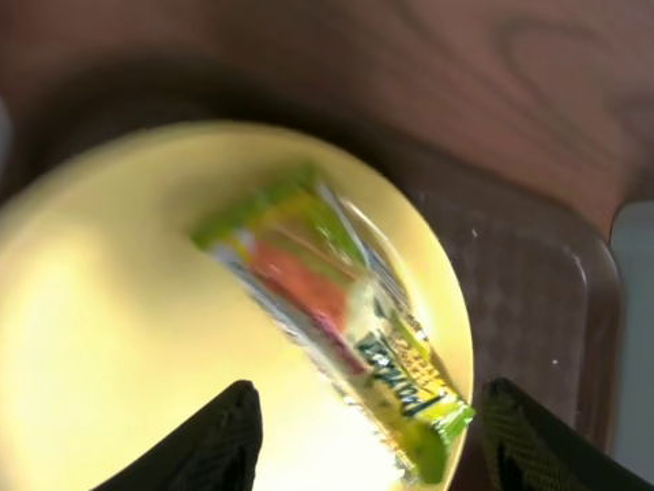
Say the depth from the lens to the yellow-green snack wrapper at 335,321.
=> 0.174 m.
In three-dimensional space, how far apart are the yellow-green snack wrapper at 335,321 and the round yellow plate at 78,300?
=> 0.089 m.
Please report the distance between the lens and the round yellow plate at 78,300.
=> 0.153 m.
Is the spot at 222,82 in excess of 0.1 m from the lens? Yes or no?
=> Yes.
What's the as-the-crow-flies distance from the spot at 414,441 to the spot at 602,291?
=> 0.154 m.
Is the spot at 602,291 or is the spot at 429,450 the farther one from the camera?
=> The spot at 602,291.
